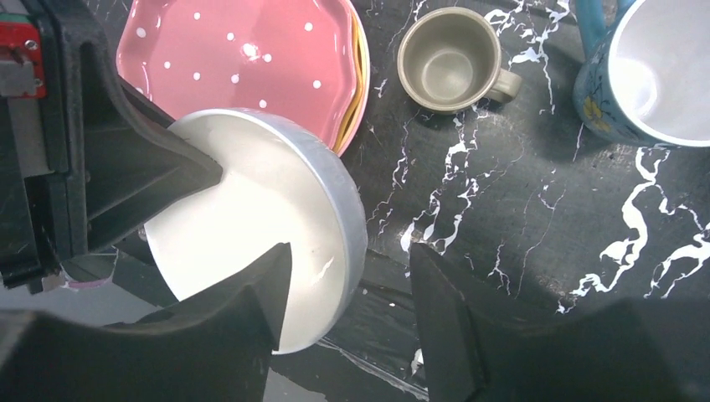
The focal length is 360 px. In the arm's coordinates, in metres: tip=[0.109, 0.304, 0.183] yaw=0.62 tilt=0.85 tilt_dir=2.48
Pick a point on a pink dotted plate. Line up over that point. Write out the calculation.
Pink dotted plate: at (230, 54)
Spot straight below the gripper: (404, 211)
Offset right in the image ≈ -0.127 m
Offset up in the image ≈ 0.126 m
Image right, in the arm's axes = (cos(yaw), sin(yaw)) = (cos(0.62), sin(0.62)) = (0.814, 0.581)
Image up, in the arm's axes = (-sin(yaw), cos(yaw)) = (-0.581, 0.814)
Move = offset right × image right + offset up × image up = -0.127 × (0.814, 0.581) + 0.126 × (-0.581, 0.814) = (-0.177, 0.029) m
Goal = tip + move = (0.109, 0.304) + (-0.177, 0.029) = (-0.068, 0.333) m
Length of the move = √((-0.177)² + 0.029²) = 0.179 m
Lined up to begin with (within 0.02 m)? 0.179 ≥ 0.02, so no
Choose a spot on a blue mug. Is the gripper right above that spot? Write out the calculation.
Blue mug: at (642, 84)
Spot straight below the gripper: (404, 211)
Offset right in the image ≈ 0.169 m
Offset up in the image ≈ 0.093 m
Image right, in the arm's axes = (cos(yaw), sin(yaw)) = (cos(0.62), sin(0.62)) = (0.814, 0.581)
Image up, in the arm's axes = (-sin(yaw), cos(yaw)) = (-0.581, 0.814)
Move = offset right × image right + offset up × image up = 0.169 × (0.814, 0.581) + 0.093 × (-0.581, 0.814) = (0.084, 0.174) m
Goal = tip + move = (0.109, 0.304) + (0.084, 0.174) = (0.193, 0.478) m
Length of the move = √(0.084² + 0.174²) = 0.193 m
Lined up (within 0.02 m)? 0.193 ≥ 0.02, so no
